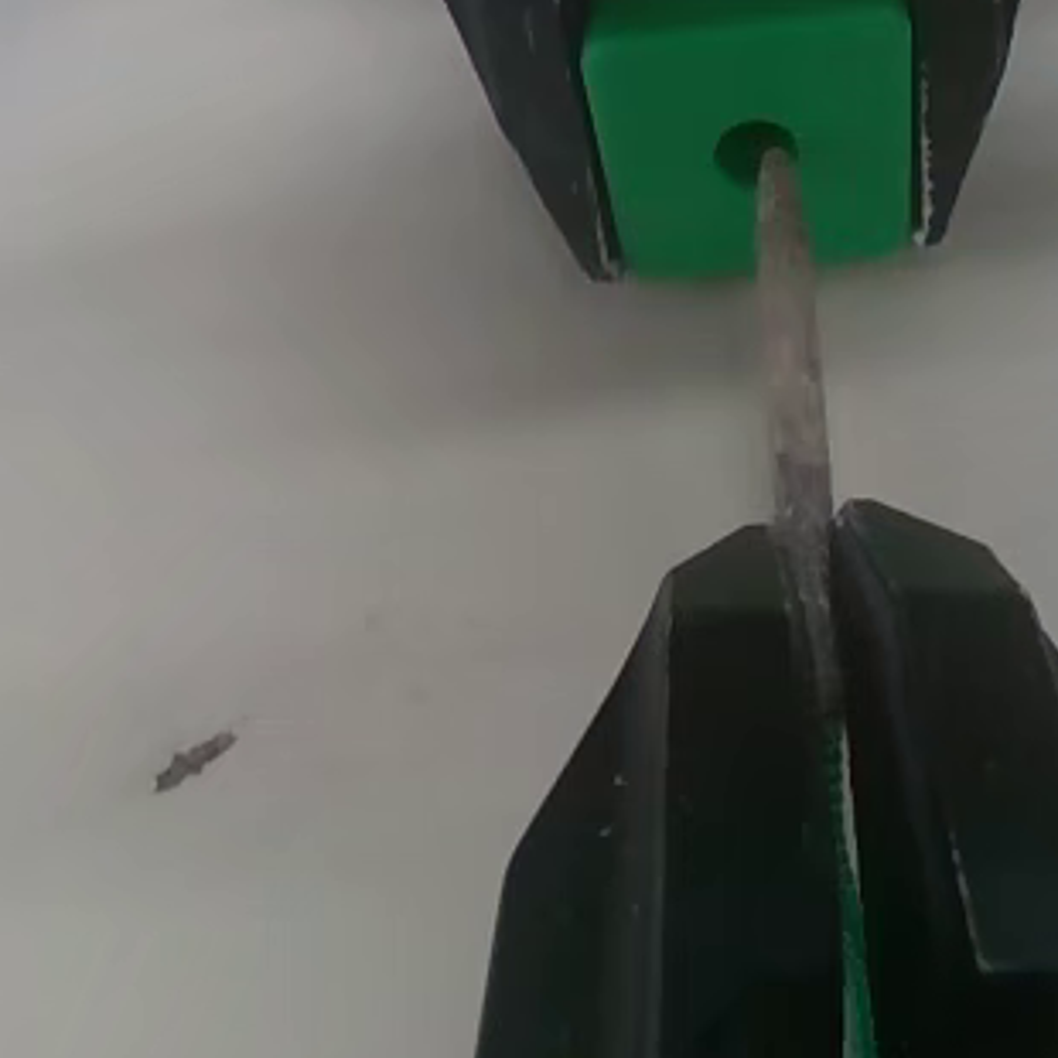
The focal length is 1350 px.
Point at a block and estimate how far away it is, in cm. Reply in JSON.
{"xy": [749, 29], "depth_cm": 11.3}
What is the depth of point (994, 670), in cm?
7.2
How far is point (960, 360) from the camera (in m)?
0.125
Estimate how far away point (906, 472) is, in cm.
11.9
